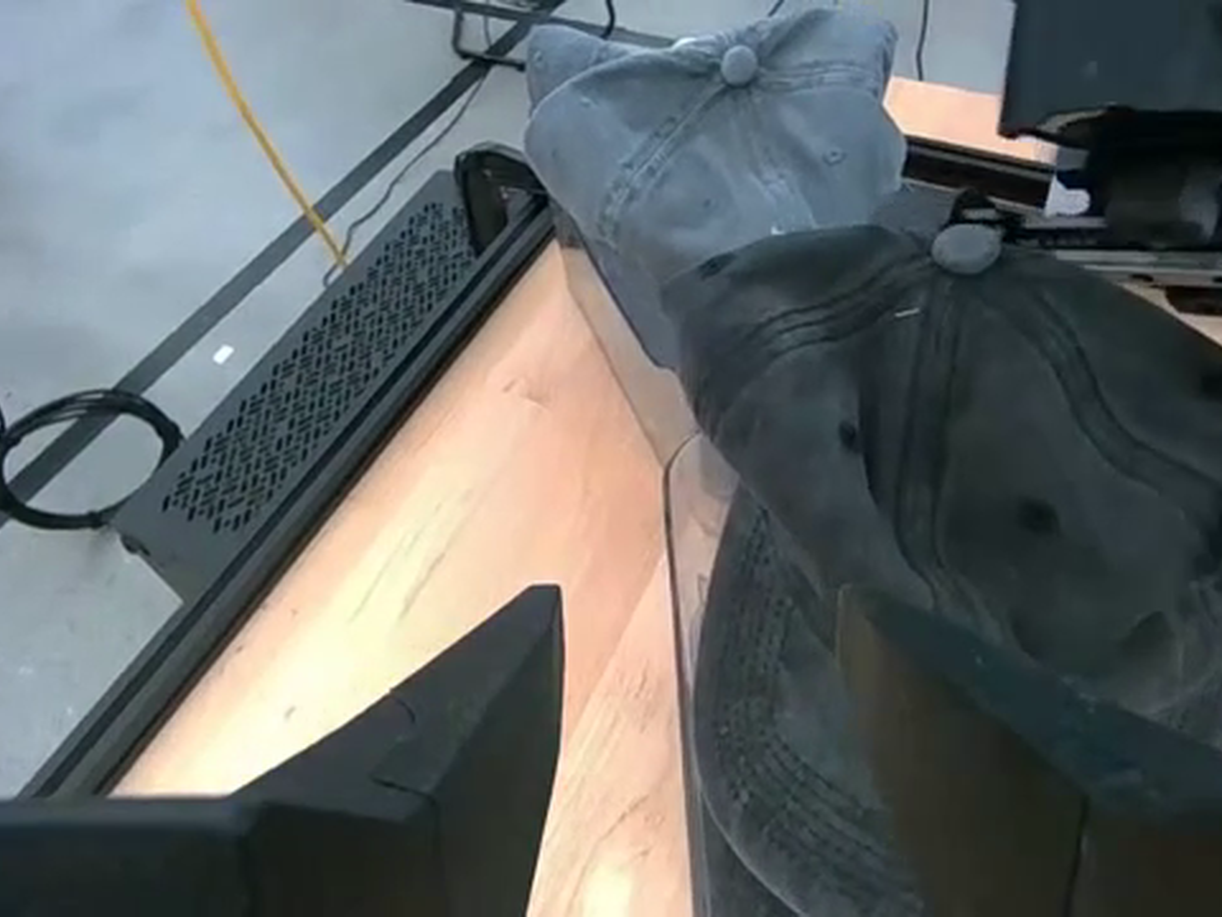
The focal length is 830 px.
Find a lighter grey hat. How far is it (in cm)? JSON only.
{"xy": [724, 141], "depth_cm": 35.3}
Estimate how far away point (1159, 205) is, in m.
0.210
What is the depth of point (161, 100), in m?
2.392
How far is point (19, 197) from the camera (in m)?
2.132
